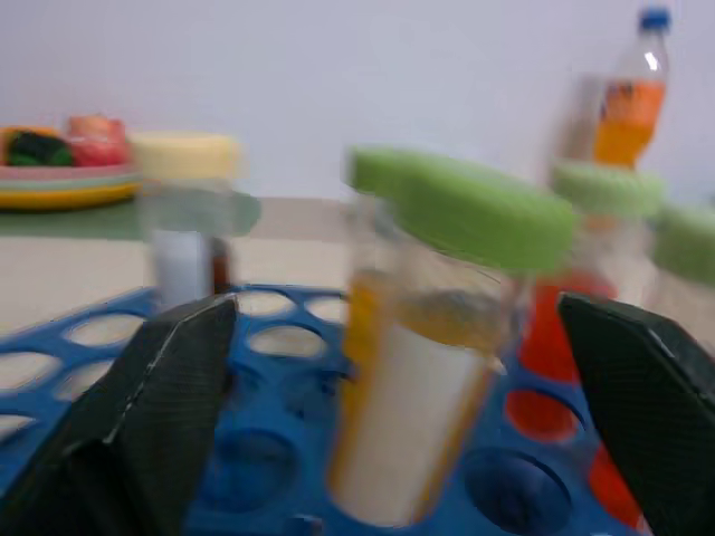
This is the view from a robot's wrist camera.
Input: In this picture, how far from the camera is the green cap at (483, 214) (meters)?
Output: About 0.081 m
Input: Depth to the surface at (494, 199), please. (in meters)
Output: About 0.080 m
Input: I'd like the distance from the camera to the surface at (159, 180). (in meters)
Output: About 0.147 m
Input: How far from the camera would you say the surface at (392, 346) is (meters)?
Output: About 0.095 m
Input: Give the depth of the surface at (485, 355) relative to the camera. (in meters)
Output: About 0.093 m
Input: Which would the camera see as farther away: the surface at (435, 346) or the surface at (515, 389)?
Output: The surface at (515, 389)
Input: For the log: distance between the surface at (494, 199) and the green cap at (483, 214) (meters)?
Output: About 0.003 m
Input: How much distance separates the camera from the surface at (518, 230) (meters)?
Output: About 0.081 m
